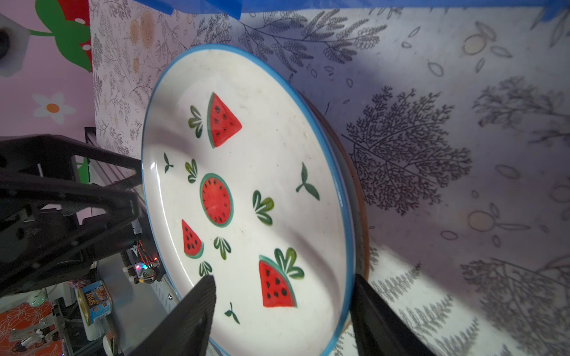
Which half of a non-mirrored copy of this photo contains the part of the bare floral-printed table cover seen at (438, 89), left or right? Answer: right
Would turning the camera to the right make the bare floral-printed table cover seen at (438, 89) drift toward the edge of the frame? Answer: no
